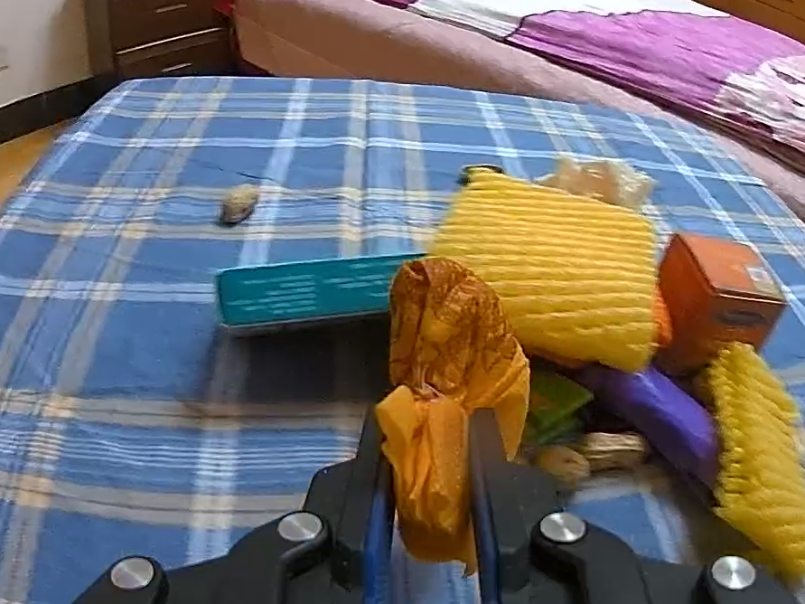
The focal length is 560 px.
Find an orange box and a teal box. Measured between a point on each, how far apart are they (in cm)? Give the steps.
Orange box: pixel (718, 290), depth ≈ 19.8 cm
Teal box: pixel (352, 287), depth ≈ 18.5 cm
Offset in the image plane ≈ 13.9 cm
Depth offset = 19.8 − 18.5 = 1.3 cm
Straight-line distance = √(offset in the image plane² + depth offset²) = √(13.9² + 1.3²) = 14.0 cm
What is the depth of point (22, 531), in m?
0.130
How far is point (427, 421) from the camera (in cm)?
10.1
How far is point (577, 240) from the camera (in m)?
0.184
